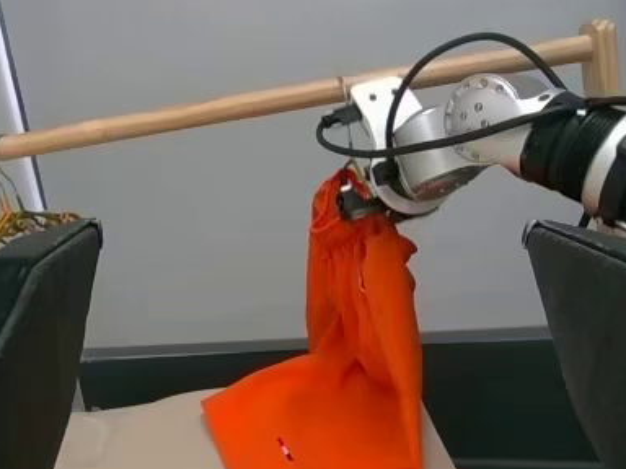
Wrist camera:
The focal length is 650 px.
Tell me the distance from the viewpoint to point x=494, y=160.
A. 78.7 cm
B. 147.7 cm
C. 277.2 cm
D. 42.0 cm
D
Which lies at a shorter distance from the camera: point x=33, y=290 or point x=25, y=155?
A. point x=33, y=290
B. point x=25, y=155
A
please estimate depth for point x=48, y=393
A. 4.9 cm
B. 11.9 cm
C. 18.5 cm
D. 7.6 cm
D
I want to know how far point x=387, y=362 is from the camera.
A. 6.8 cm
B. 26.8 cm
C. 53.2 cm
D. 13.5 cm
C
